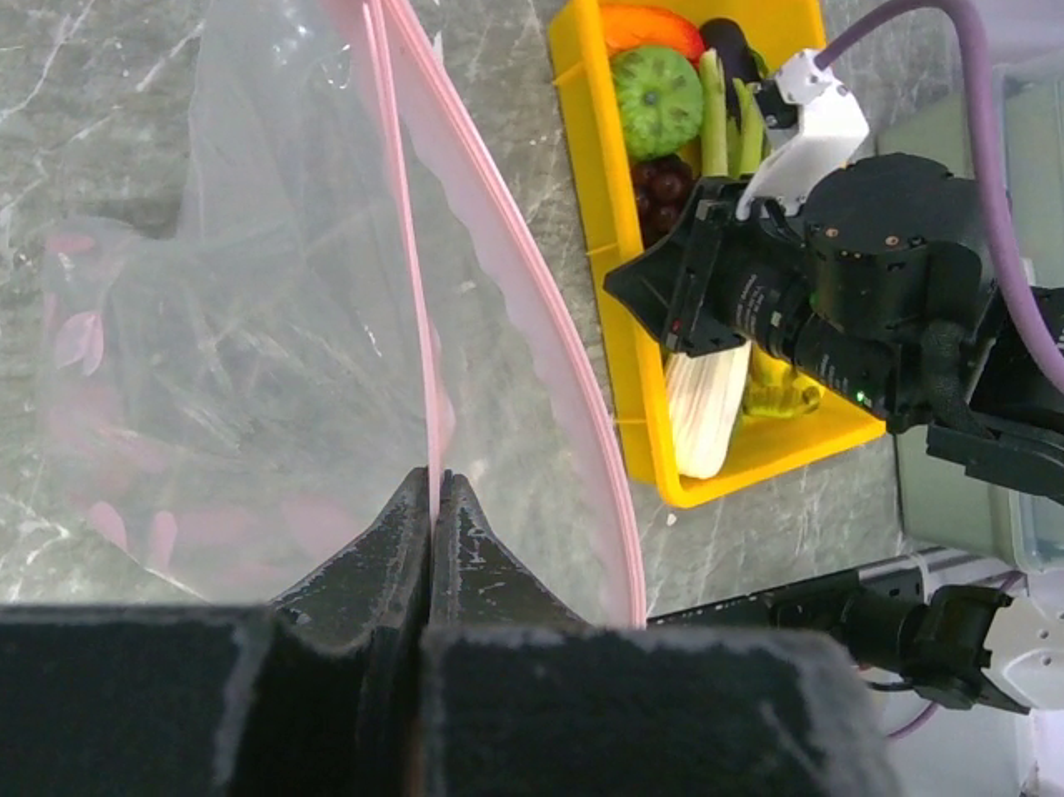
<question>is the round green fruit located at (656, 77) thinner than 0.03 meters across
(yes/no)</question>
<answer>no</answer>
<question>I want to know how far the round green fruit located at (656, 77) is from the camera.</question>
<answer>The camera is 47.2 centimeters from the round green fruit located at (656, 77).</answer>
